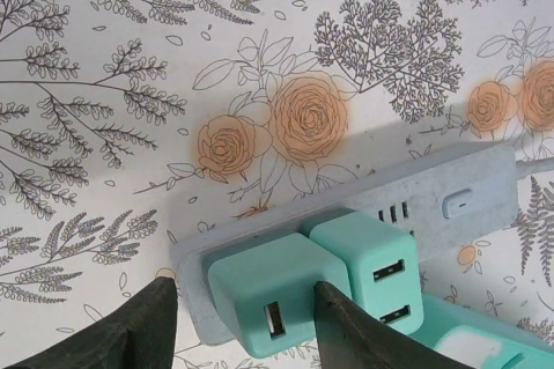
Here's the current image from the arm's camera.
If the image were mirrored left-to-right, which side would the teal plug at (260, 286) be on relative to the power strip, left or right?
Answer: right
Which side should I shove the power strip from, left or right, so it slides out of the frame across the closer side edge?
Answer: left
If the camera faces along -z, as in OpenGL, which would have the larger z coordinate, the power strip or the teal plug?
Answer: the teal plug
